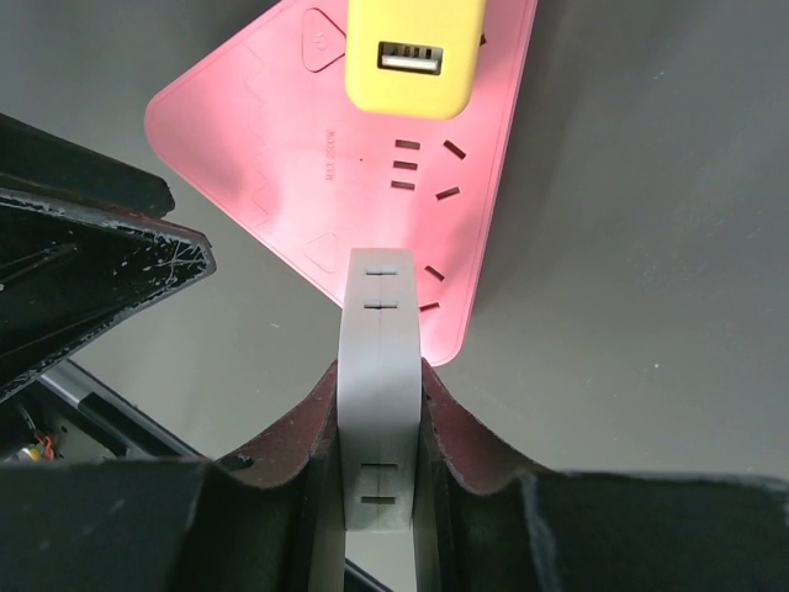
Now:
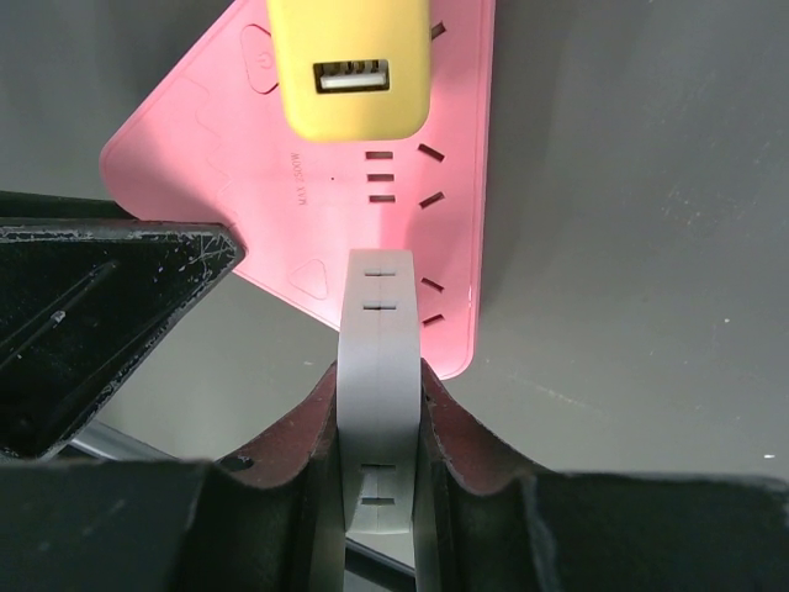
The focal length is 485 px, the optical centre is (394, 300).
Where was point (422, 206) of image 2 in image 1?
[438, 198]
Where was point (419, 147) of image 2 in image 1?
[445, 143]
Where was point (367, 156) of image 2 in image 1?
[397, 143]
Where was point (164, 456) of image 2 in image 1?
[107, 388]
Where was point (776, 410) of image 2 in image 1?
[688, 452]
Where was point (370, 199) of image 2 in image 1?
[392, 184]
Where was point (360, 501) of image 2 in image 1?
moved
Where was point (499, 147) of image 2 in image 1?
[510, 164]
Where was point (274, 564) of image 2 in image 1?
on the gripper
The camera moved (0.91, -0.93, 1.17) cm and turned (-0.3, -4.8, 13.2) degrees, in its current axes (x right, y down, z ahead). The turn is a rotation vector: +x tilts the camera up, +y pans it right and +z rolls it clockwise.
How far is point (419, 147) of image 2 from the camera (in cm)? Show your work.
In image 1: (445, 143)
Lens distortion: small
With the camera's turn undone = (445, 143) rotated by (0.3, 4.8, -13.2) degrees = (448, 126)
Parallax in x = 448 - 419 = 29 px
Pixels from centre = 448 - 394 = 54 px
Depth = (focal length * move right - pixels from centre * move ahead) / parallax = (485 * 0.91 - 54 * 1.17) / 29 = (441.35 - 63.18) / 29 = 378.17 / 29 = 13.0 cm
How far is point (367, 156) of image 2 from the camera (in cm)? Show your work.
In image 1: (397, 143)
Lens distortion: small
With the camera's turn undone = (397, 143) rotated by (0.3, 4.8, -13.2) degrees = (401, 139)
Parallax in x = 401 - 367 = 34 px
Pixels from centre = 401 - 394 = 7 px
Depth = (focal length * move right - pixels from centre * move ahead) / parallax = (485 * 0.91 - 7 * 1.17) / 34 = (441.35 - 8.19) / 34 = 433.16 / 34 = 12.7 cm
